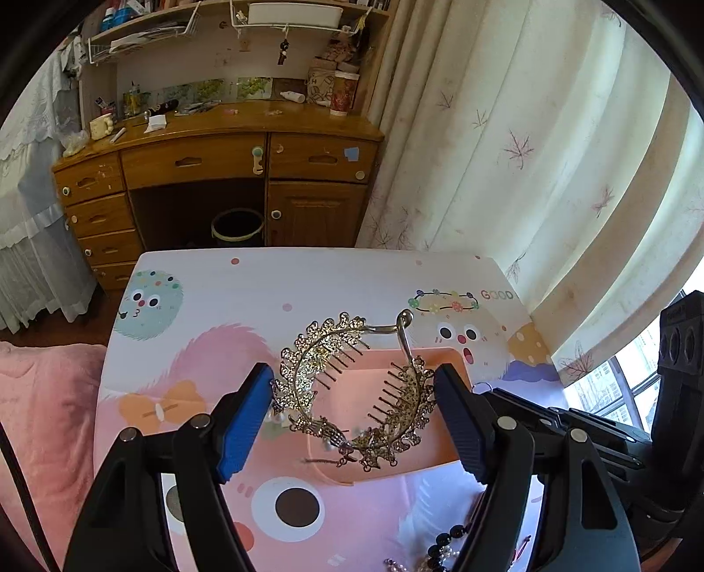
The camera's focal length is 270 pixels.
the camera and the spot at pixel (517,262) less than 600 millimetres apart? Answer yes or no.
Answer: yes
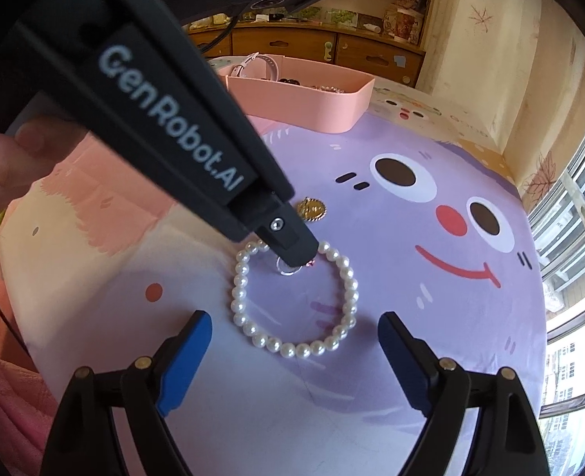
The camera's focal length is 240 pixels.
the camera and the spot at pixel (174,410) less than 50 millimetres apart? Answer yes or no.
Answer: no
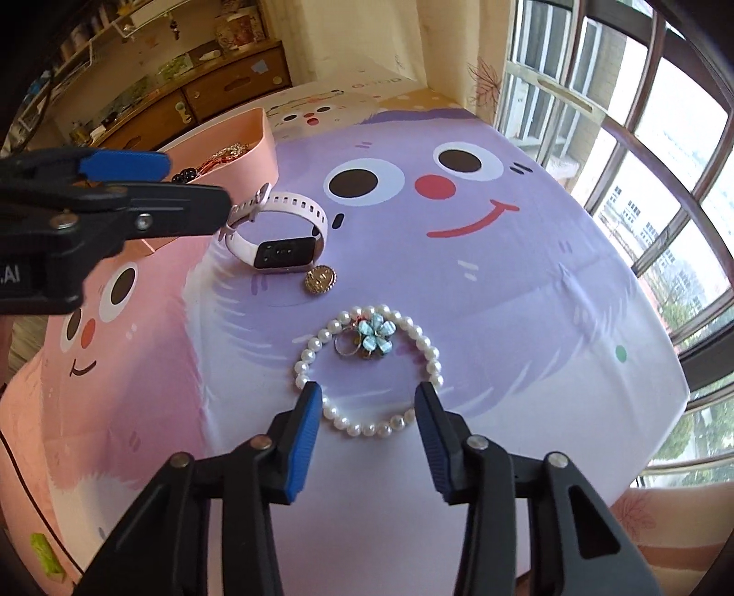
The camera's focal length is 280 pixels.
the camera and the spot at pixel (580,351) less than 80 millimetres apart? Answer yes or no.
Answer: no
